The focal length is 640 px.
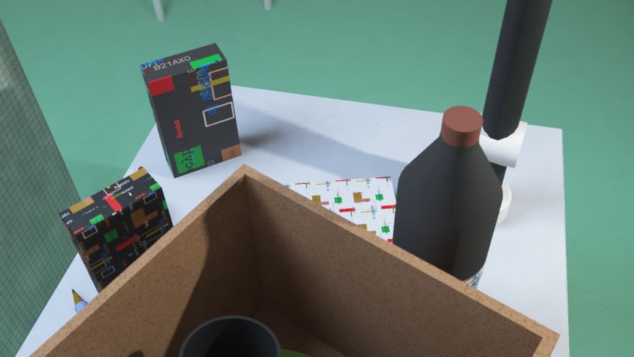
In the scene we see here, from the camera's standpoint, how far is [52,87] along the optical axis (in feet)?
6.640

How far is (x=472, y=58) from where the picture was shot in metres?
2.069

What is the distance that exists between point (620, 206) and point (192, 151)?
121.7 cm

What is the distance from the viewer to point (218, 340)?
1.795ft

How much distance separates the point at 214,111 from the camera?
833 mm

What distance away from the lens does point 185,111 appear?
0.812m

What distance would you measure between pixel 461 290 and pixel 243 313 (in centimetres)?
28.9

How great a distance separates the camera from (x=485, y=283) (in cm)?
75.2

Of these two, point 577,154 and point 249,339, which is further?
point 577,154

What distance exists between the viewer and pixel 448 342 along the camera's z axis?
54.3cm

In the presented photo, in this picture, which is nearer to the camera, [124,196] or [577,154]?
[124,196]

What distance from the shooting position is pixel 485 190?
20.10 inches

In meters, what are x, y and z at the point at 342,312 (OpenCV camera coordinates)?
(0.025, 0.130, 0.630)

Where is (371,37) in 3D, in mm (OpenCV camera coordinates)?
(182, -471, 2161)

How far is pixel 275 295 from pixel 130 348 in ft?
0.637

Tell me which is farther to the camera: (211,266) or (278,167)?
(278,167)

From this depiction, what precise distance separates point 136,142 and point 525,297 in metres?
1.359

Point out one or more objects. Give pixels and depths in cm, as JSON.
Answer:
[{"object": "box", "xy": [193, 108], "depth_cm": 81.5}]
